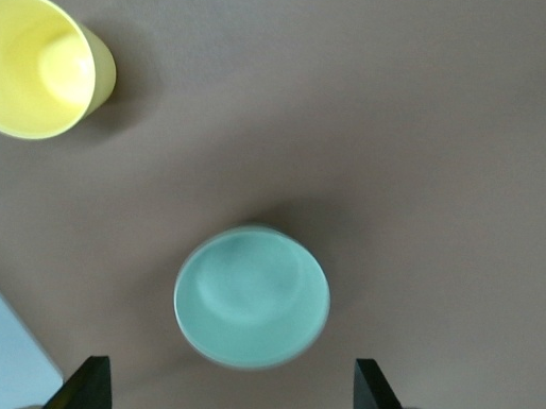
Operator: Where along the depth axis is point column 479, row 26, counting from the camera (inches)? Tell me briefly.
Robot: Seen from the camera, point column 479, row 26 lies at a depth of 12.1 inches.
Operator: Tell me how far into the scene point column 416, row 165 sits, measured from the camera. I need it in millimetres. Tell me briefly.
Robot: From where the picture was taken, point column 416, row 165 is about 338 millimetres away.
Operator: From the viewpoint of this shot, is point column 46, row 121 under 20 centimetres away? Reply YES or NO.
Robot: NO.
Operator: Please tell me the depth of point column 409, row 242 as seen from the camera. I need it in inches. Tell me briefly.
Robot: Measured from the camera, point column 409, row 242 is 14.2 inches away.
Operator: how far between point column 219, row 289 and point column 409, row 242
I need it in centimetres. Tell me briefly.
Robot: The distance of point column 219, row 289 from point column 409, row 242 is about 16.9 centimetres.
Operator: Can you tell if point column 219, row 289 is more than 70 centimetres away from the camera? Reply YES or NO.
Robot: NO.
